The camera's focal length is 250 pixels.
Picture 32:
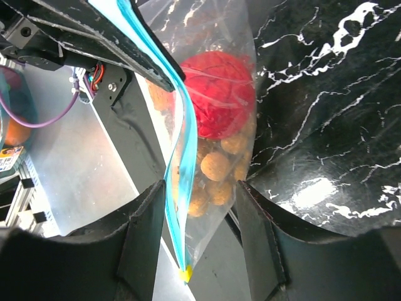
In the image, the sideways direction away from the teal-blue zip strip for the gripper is right.
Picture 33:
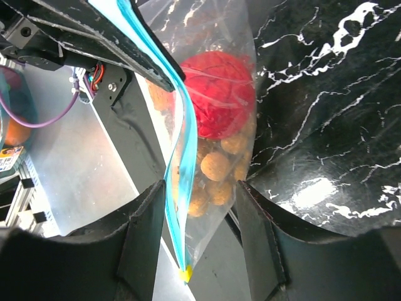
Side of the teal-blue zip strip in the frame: left.
